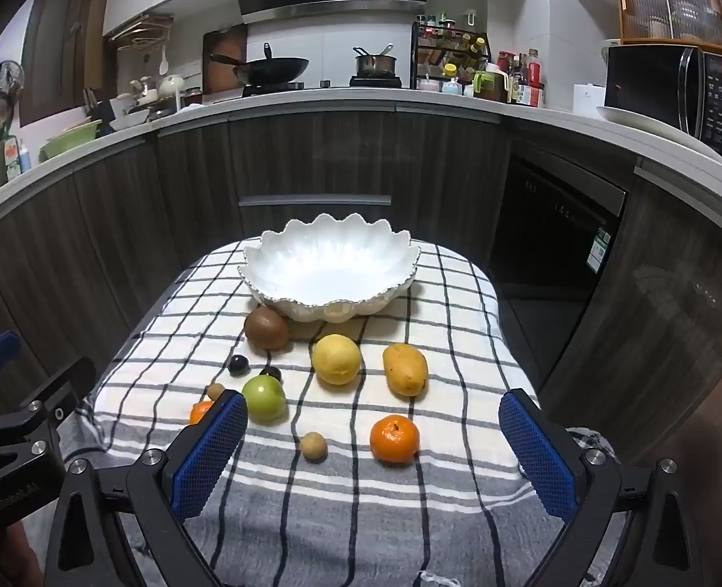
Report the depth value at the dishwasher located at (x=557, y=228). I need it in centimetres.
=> About 62.0 cm.
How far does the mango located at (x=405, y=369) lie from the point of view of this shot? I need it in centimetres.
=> About 32.5 cm.
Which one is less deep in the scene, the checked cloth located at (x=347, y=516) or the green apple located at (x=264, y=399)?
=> The checked cloth.
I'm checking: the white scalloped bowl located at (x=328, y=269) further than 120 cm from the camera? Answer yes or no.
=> No.
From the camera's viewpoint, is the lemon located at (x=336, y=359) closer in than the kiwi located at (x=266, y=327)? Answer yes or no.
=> Yes.
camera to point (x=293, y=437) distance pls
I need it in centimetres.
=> About 28.6 cm.
